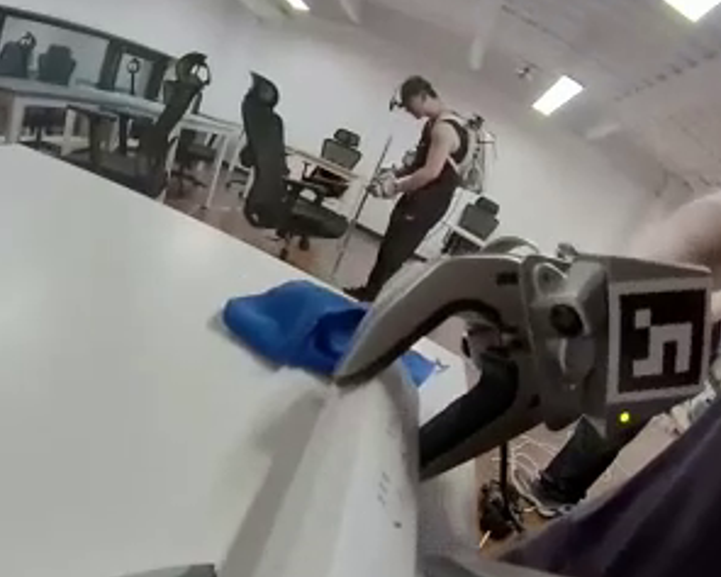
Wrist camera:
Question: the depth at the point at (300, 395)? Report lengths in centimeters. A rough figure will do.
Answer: 24 centimeters

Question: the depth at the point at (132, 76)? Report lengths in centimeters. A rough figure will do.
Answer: 358 centimeters

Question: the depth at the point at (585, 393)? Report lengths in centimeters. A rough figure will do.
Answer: 19 centimeters

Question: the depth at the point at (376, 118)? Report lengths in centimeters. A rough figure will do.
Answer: 472 centimeters

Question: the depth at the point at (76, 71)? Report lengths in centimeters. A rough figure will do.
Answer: 298 centimeters

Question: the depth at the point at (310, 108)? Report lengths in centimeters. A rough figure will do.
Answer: 470 centimeters

